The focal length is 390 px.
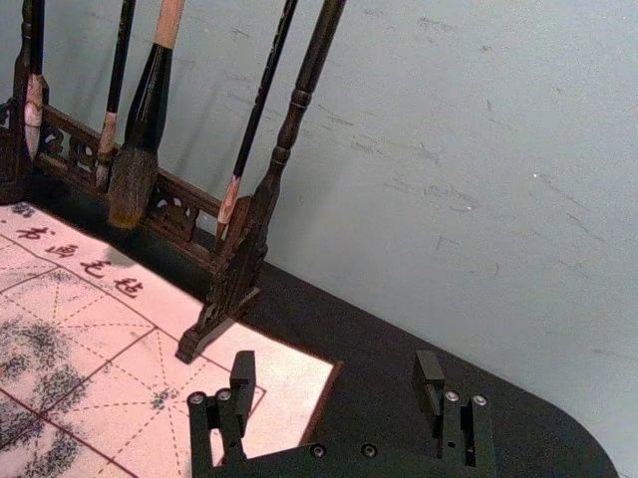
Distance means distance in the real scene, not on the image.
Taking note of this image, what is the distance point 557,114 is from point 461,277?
17.0cm

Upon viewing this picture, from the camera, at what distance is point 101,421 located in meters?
0.231

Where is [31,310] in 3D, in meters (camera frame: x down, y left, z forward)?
(0.051, 0.205, 0.280)

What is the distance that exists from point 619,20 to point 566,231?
6.72 inches

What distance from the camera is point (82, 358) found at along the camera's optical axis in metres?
0.262

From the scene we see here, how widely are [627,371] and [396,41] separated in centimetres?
38.5

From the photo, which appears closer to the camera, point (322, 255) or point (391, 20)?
point (391, 20)

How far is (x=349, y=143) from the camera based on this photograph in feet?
1.277

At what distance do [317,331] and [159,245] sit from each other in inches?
7.19

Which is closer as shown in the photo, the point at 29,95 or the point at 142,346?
the point at 142,346

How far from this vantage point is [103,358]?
0.878 ft

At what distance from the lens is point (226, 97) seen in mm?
412

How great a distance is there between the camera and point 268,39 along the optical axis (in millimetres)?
381

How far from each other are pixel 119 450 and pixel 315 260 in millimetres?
262

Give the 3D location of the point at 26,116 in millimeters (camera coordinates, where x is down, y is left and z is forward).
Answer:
(-105, 247, 330)

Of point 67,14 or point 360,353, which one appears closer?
point 360,353

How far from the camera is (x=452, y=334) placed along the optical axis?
417 millimetres

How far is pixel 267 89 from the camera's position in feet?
0.820

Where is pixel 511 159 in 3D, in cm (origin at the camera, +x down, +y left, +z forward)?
(-7.1, -17.5, 35.0)

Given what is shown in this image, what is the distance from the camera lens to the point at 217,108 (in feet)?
1.373

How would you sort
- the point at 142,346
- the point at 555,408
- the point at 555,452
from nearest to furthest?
1. the point at 142,346
2. the point at 555,452
3. the point at 555,408

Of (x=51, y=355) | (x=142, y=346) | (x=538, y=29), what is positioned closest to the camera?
(x=51, y=355)

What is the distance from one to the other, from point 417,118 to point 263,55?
164mm
